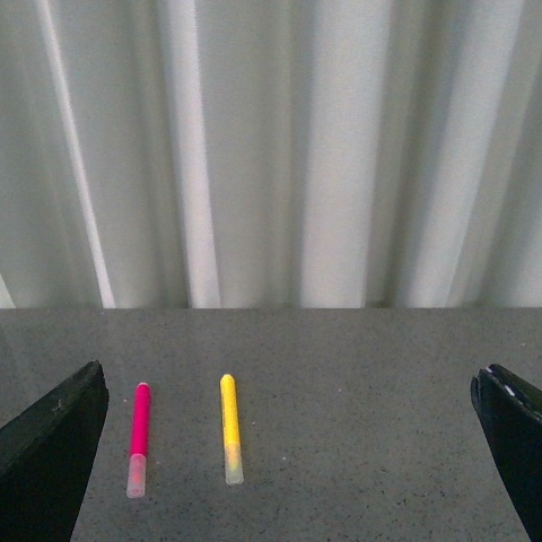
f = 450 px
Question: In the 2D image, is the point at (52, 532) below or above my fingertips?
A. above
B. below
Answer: B

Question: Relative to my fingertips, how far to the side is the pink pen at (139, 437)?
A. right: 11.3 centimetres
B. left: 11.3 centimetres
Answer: B

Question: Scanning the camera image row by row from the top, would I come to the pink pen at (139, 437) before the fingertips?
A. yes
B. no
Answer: B

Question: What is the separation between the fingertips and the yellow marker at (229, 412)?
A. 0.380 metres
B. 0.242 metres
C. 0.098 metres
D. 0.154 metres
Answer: A

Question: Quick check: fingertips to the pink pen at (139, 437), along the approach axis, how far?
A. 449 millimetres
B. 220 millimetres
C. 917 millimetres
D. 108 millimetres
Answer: B

